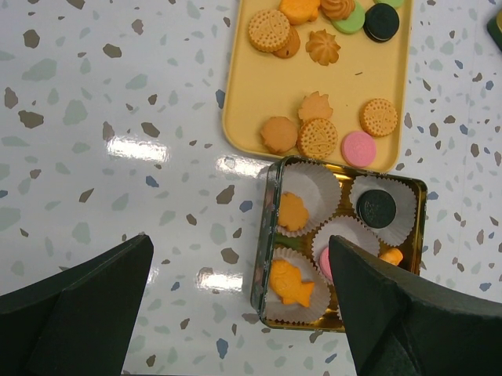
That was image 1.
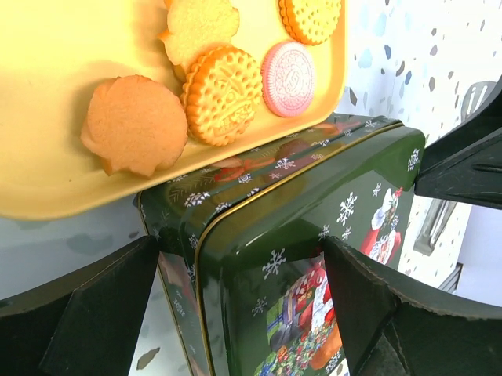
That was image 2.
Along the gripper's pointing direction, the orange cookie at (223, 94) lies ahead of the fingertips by 47 mm.
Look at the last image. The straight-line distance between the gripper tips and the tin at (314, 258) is 37 mm.
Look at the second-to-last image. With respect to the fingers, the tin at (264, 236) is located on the right.
